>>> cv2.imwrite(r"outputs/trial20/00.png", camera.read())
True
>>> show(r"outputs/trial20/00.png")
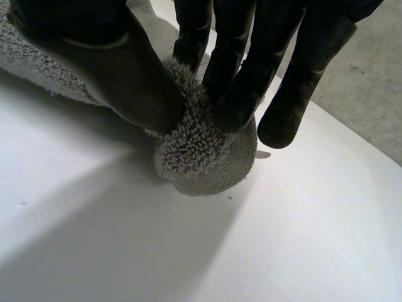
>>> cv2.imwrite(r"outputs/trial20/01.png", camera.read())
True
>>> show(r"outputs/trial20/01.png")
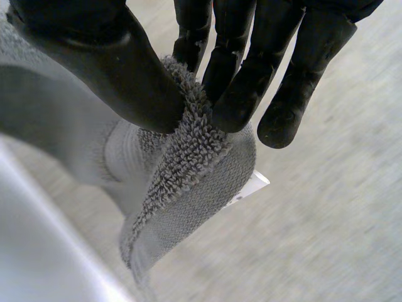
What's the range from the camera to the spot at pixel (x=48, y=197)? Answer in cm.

~59 cm

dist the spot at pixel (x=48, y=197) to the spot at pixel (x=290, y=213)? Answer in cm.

~56 cm

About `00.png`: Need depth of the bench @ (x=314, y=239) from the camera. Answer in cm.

~23 cm

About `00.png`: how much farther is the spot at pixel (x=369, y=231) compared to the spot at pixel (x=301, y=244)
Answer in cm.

~6 cm

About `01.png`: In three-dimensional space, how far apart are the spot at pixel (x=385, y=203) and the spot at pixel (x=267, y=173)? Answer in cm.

~25 cm

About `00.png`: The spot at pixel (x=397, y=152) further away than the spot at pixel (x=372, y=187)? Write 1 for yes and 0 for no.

1

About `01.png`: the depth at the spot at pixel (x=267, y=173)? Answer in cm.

~55 cm

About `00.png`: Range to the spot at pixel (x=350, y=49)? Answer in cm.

~54 cm

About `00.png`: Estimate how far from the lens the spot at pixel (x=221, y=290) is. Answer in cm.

~16 cm

